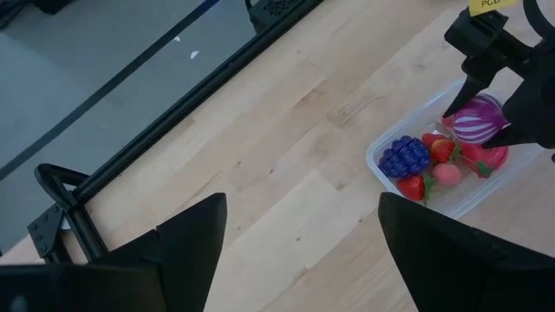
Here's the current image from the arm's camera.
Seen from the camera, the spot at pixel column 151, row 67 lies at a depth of 1599 mm.
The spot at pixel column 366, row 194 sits 373 mm from the camera.
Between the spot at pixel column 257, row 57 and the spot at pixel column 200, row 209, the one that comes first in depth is the spot at pixel column 200, row 209.
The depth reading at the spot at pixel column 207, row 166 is 425 mm.
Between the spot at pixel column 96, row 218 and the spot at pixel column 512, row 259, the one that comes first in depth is the spot at pixel column 512, row 259.
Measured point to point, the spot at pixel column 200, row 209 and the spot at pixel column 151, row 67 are 1754 mm apart.
